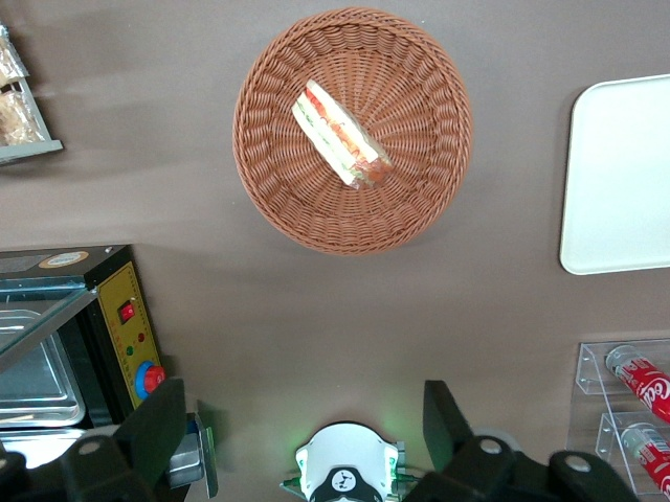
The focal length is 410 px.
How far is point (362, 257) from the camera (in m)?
0.611
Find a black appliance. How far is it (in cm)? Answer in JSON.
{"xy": [120, 335], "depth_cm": 57.2}
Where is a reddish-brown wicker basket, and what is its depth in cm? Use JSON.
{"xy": [274, 183], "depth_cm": 55.1}
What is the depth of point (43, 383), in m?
0.583
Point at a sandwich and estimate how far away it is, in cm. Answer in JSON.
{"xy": [340, 136], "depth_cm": 44.9}
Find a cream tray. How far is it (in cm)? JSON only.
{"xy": [623, 177], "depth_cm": 55.2}
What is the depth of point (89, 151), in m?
0.566
